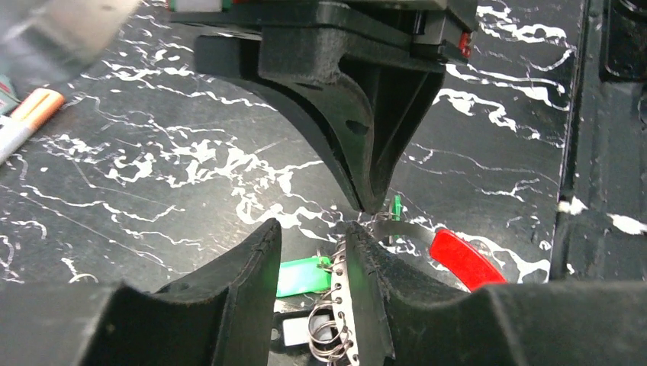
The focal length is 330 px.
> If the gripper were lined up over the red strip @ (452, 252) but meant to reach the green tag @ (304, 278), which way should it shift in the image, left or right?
left
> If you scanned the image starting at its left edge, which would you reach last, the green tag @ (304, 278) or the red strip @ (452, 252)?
the red strip
